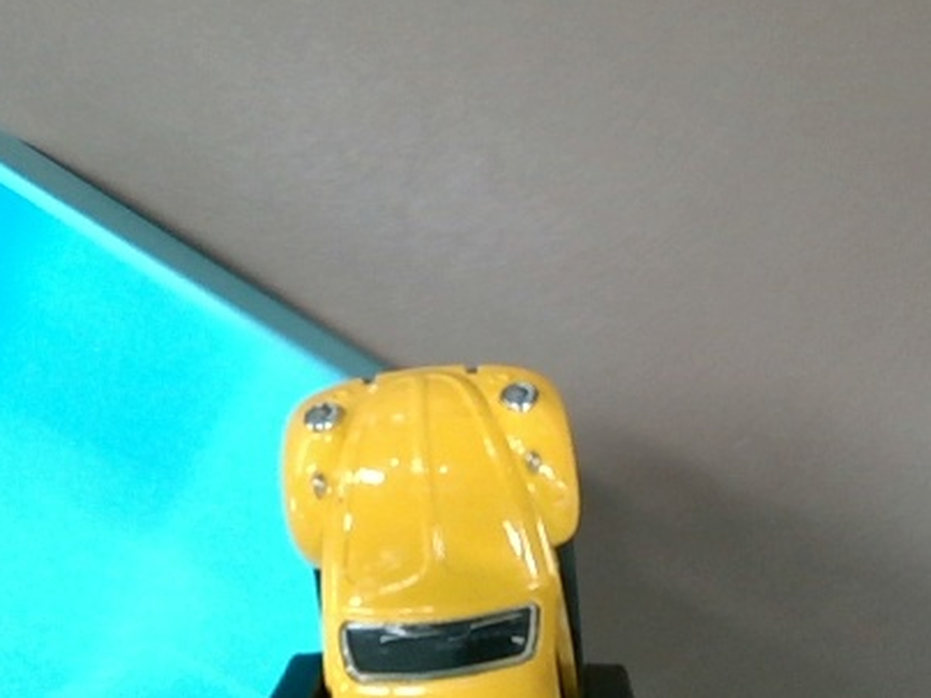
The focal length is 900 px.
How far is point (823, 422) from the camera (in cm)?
28.5
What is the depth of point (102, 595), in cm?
31.6
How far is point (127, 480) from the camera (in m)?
0.31
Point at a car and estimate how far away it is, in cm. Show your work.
Location: (443, 650)
Endpoints: (324, 661), (577, 650)
Apparent span = √((577 - 324)² + (661 - 650)²) = 253 px
Physical span ≈ 4.0 cm
Depth = focal length × physical span / apparent span = 900 × 4.0 / 253 = 14.2 cm
